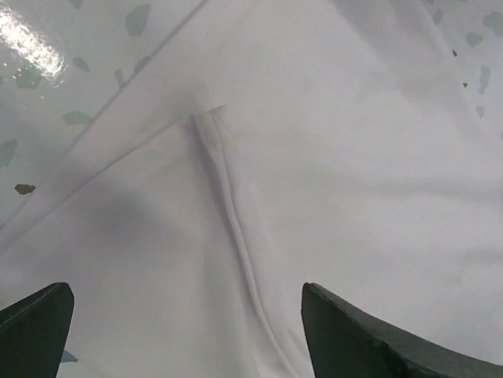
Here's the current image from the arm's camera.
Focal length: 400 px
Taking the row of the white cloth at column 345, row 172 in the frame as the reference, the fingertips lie below it.
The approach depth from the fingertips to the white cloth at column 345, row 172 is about 111 millimeters.
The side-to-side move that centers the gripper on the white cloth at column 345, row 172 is 97 millimeters to the right.
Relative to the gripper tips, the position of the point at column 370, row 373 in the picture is lower.
